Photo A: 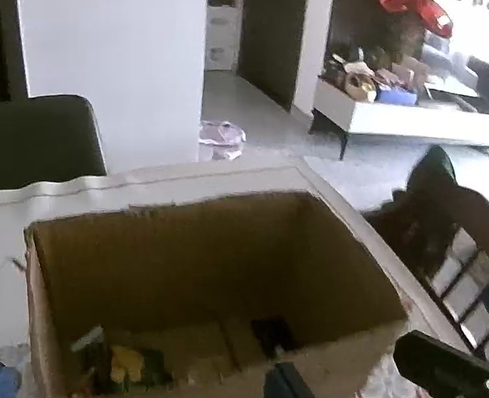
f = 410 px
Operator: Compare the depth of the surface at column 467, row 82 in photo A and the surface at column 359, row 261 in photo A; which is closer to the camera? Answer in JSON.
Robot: {"answer": "surface at column 359, row 261 in photo A"}
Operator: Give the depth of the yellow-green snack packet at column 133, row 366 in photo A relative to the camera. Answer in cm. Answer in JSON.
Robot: {"answer_cm": 30.6}
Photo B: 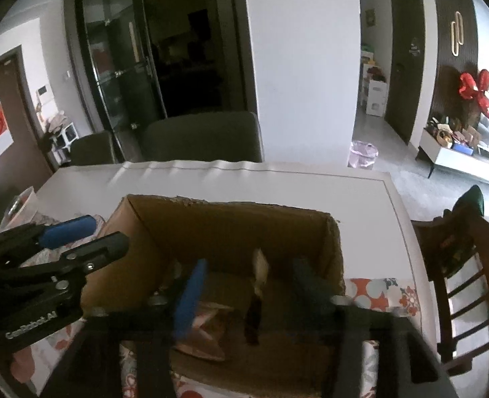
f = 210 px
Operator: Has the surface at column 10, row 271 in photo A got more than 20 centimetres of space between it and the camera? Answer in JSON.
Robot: {"answer": true}
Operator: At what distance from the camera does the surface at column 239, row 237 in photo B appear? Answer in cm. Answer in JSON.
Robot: {"answer_cm": 21.4}
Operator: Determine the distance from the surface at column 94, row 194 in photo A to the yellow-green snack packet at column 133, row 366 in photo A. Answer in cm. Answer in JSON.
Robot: {"answer_cm": 31.7}
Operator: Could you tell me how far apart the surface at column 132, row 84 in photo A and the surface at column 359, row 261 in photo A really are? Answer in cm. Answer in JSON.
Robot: {"answer_cm": 118.6}
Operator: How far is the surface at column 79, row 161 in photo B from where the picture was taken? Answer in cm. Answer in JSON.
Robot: {"answer_cm": 71.8}
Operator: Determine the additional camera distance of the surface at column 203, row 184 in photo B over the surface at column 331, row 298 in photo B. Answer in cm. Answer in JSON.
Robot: {"answer_cm": 40.2}
